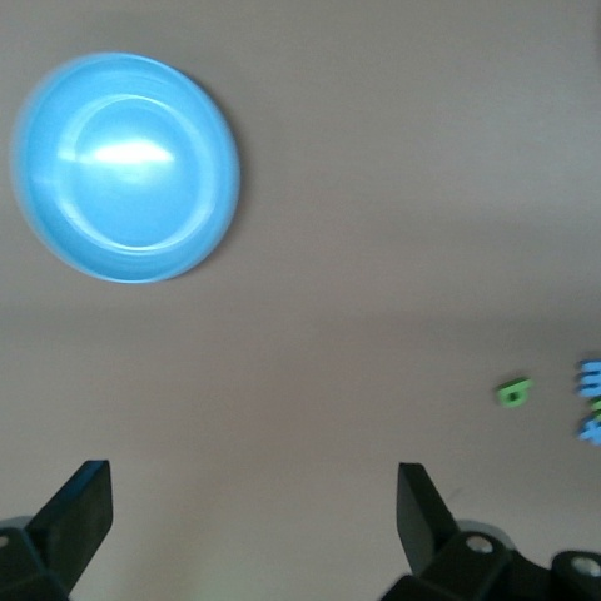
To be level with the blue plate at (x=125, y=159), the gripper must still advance 0.30 metres.
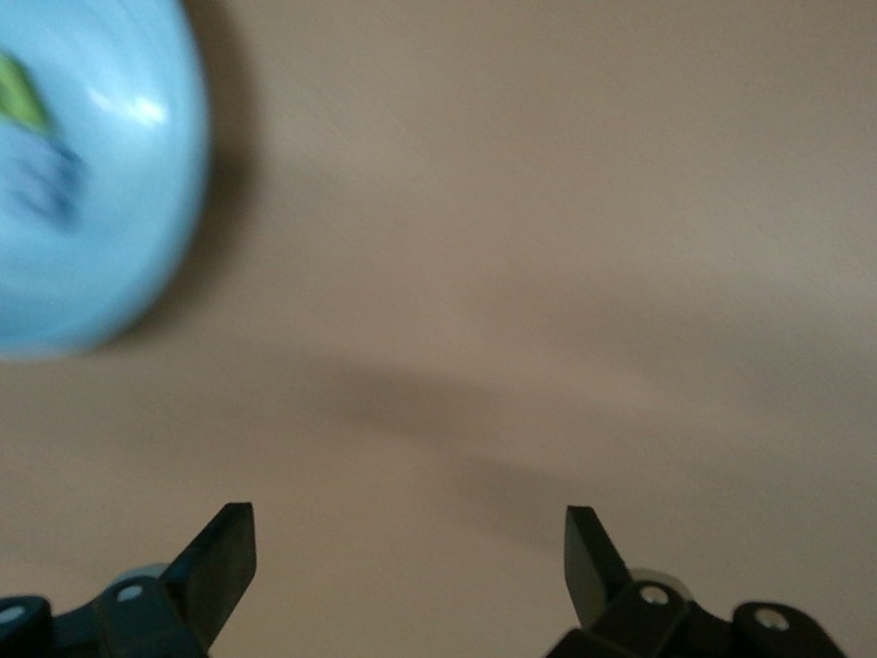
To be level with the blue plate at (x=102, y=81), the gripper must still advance 0.06 metres.
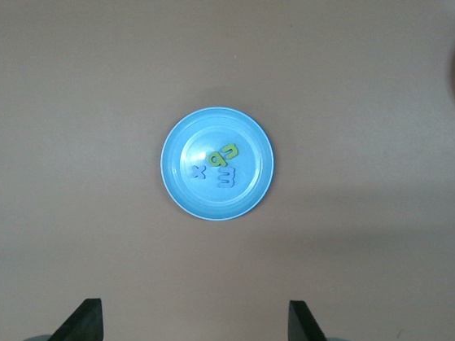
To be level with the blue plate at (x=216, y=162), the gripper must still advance 0.41 metres.
